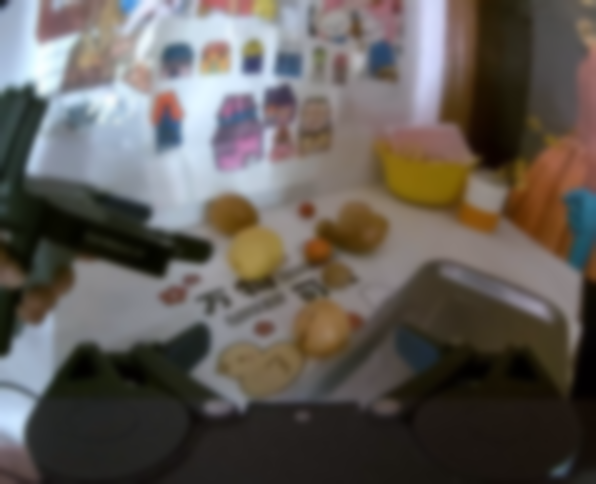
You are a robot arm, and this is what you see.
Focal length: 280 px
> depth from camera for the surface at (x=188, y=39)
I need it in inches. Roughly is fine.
11 inches
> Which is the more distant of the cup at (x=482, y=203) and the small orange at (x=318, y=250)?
the cup
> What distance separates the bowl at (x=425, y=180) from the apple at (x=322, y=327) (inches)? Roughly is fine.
14 inches
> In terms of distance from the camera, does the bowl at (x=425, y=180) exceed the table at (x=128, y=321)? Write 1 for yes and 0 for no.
1
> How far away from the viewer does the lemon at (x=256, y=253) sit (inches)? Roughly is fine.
11 inches
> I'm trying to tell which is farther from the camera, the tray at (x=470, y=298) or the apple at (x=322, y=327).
the tray
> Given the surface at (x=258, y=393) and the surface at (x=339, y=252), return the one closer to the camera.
the surface at (x=258, y=393)
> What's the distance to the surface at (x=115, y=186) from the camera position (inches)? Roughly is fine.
12 inches
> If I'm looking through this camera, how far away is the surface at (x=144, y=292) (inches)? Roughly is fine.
11 inches
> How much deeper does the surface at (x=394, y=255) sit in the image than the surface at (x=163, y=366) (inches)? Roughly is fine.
12 inches
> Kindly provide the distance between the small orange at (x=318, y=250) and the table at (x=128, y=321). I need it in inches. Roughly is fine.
9 inches
